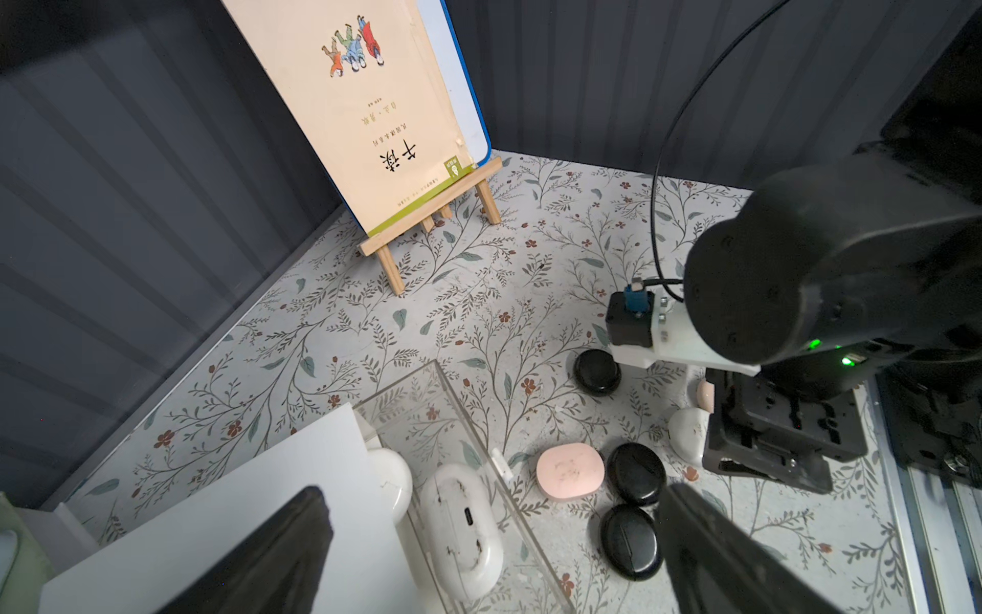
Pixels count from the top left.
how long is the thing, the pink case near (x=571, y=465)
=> The maximum extent of the pink case near (x=571, y=465) is roughly 5.8cm.
